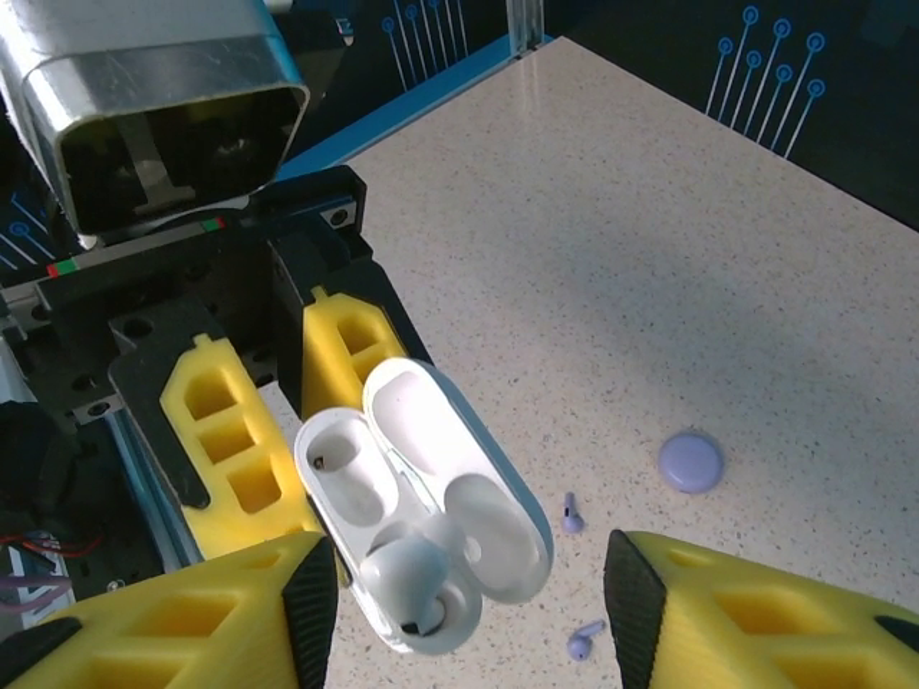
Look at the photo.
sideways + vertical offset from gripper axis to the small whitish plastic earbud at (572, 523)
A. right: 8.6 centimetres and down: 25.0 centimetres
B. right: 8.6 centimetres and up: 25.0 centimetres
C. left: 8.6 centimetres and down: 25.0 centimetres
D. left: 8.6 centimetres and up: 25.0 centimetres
A. right: 8.6 centimetres and down: 25.0 centimetres
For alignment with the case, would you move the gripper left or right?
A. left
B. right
A. left
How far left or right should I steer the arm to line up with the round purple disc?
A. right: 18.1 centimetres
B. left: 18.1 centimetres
A. right: 18.1 centimetres
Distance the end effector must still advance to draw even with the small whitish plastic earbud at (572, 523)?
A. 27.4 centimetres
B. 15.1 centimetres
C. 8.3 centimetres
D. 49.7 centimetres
A. 27.4 centimetres
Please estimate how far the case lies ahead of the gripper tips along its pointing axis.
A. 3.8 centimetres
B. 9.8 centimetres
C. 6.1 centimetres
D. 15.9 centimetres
A. 3.8 centimetres
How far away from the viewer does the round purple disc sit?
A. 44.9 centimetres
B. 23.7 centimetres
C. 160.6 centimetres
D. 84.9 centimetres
A. 44.9 centimetres
